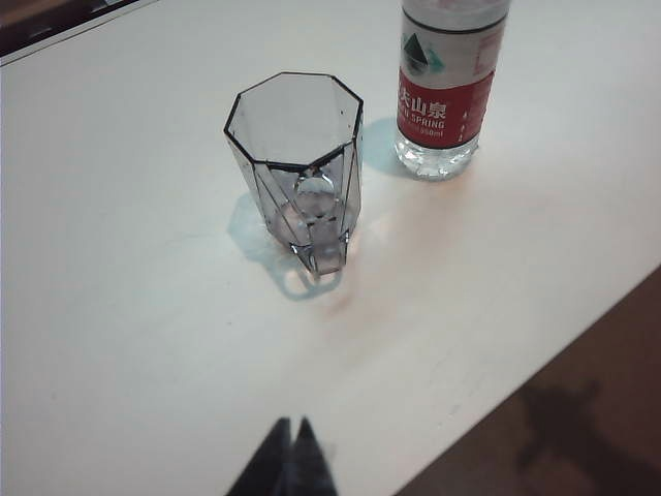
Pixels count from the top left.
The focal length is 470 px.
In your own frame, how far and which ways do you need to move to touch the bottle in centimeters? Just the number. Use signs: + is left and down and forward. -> [-7.2, -2.6, 24.1]
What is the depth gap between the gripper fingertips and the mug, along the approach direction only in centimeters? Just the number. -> 17.1
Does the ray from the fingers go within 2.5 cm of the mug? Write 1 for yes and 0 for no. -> 1
